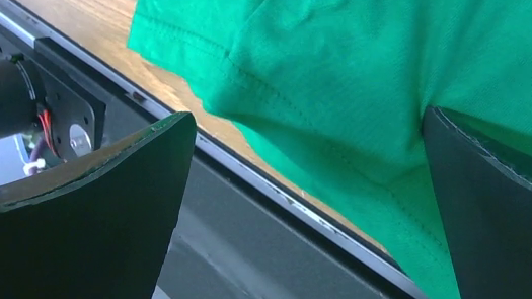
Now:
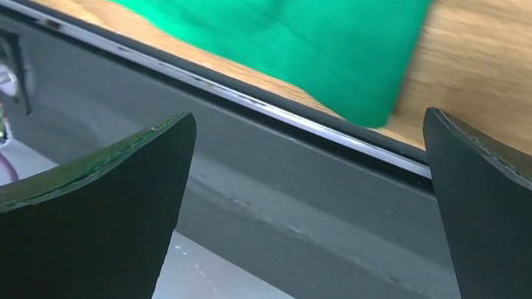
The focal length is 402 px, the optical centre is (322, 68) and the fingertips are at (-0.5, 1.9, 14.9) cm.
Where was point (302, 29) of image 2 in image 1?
[413, 207]
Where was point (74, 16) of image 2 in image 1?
[164, 103]
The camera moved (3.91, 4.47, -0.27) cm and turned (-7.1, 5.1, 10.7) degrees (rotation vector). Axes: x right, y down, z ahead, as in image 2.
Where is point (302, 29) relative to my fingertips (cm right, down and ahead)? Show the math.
Same point in image 1: (413, 207)
Lens distortion: small
With the camera's turn undone = (413, 207) rotated by (7.1, -5.1, -10.7) degrees = (392, 137)
Shift in y = 137 - 29 = 108 px
Pixels from centre = 137 - 68 = 69 px
Depth = (focal length * move down - pixels from centre * move ahead) / shift = (402 * 4.47 - 69 * (-0.27)) / 108 = (1796.94 - (-18.63)) / 108 = 1815.57 / 108 = 16.8 cm
Right of the camera = (x - centre x) * depth / focal length = (302 - 322) * 16.8 / 402 = -0.8 cm
Down from the camera = (y - centre y) * depth / focal length = (29 - 68) * 16.8 / 402 = -1.6 cm
Offset = (right, down, depth) - fingertips = (-0.8, -1.6, 16.8) - (-0.5, 1.9, 14.9) = (-0.3, -3.5, 1.9) cm
Between the fingers? no
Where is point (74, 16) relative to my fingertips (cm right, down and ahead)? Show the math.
Same point in image 1: (164, 103)
Lens distortion: small
With the camera's turn undone = (164, 103) rotated by (7.1, -5.1, -10.7) degrees = (128, 87)
Shift in y = 87 - 16 = 71 px
Pixels from centre = 87 - 68 = 19 px
Depth = (focal length * move down - pixels from centre * move ahead) / shift = (402 * 4.47 - 19 * (-0.27)) / 71 = (1796.94 - (-5.13)) / 71 = 1802.07 / 71 = 25.4 cm
Right of the camera ~ -15.8 cm
Down from the camera ~ -3.4 cm
Offset = (right, down, depth) - fingertips = (-15.8, -3.4, 25.4) - (-0.5, 1.9, 14.9) = (-15.3, -5.3, 10.5) cm
Between the fingers? no
